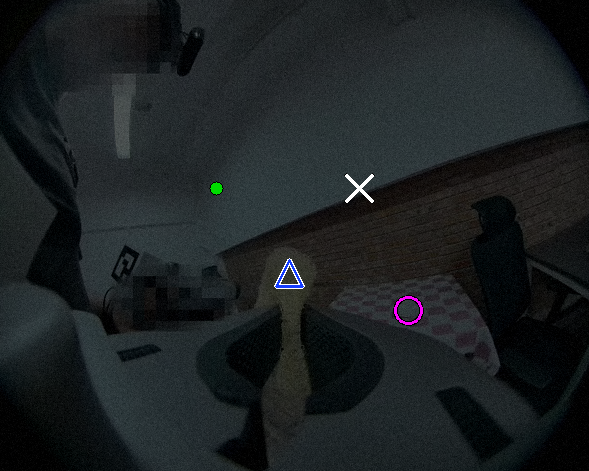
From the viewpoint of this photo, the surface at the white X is 35 in away.
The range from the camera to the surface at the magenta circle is 22 in.
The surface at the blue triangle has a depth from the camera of 3 in.
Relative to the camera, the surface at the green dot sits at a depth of 86 in.
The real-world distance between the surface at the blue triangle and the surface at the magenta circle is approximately 32 in.
